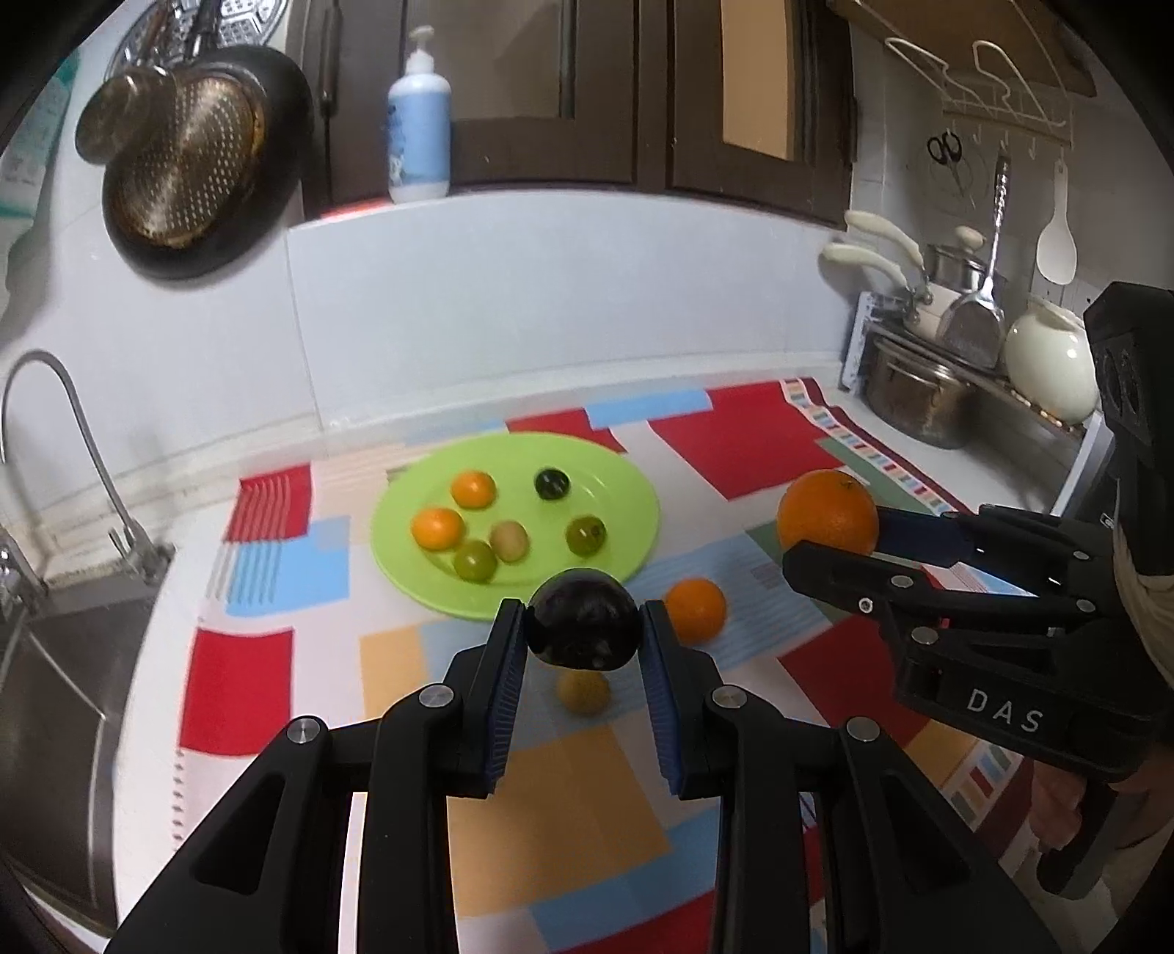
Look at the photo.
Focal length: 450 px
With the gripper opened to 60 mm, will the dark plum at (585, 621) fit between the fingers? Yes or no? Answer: yes
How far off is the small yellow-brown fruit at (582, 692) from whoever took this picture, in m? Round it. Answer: about 0.21 m
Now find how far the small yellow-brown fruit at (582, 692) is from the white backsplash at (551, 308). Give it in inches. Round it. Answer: about 14 in
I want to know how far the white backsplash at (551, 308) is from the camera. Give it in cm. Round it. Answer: about 42 cm
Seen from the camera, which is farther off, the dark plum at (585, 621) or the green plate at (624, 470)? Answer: the green plate
